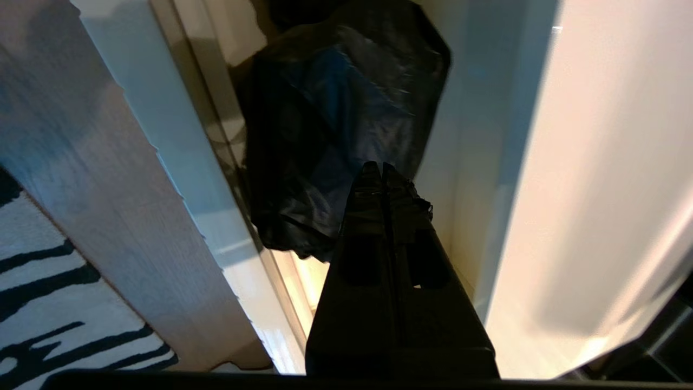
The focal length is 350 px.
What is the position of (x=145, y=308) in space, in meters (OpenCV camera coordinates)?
(-0.401, 0.222, 0.684)

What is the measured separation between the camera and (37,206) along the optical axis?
1.678ft

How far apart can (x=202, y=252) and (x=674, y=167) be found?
67.4 cm

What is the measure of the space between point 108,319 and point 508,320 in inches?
28.00

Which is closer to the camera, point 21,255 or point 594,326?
point 594,326

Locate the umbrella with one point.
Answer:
[336, 125]

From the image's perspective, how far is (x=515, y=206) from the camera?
0.207 metres

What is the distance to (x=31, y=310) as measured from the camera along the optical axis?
1.947ft

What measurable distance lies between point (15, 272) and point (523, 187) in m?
0.732

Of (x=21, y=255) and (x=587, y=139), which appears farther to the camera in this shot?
(x=21, y=255)

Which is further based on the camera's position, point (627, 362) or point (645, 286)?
point (627, 362)

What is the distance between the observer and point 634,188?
248 millimetres

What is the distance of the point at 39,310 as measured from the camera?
599 millimetres

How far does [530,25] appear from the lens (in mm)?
151

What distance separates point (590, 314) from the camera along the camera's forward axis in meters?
0.375

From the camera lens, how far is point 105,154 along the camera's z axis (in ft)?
1.664

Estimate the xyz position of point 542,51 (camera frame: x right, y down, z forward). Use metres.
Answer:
(0.085, -0.064, 0.151)

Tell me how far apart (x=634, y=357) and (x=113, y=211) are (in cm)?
98.0
